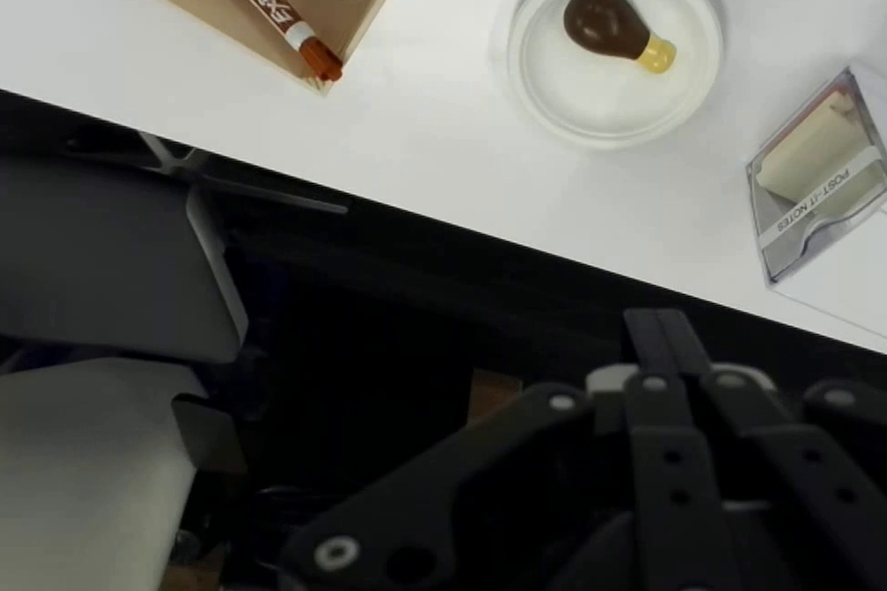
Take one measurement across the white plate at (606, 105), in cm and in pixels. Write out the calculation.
Real size ≈ 14.9 cm
Edges: (514, 91), (715, 11)
Size in the image = sqrt((715 - 514)^2 + (91 - 11)^2) = 216 px
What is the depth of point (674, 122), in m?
0.510
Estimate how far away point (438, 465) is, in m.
0.103
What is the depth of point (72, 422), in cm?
111.4
